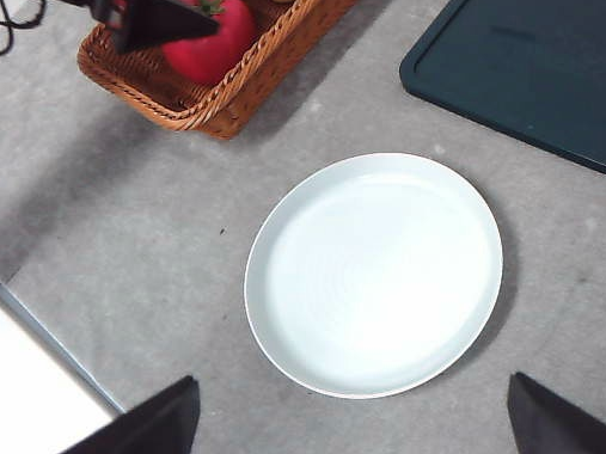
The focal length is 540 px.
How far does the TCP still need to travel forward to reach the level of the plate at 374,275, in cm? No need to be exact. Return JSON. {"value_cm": 25}
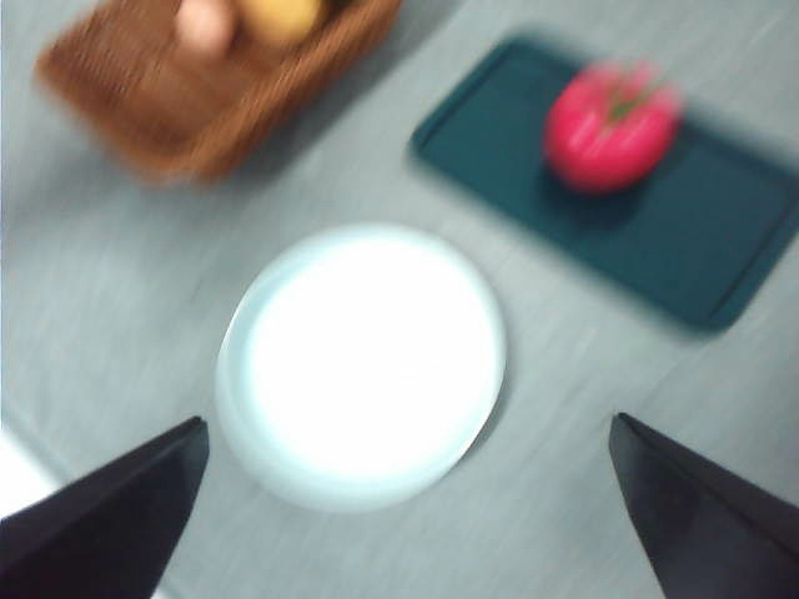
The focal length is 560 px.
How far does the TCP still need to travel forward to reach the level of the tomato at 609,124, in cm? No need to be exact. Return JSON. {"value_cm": 27}
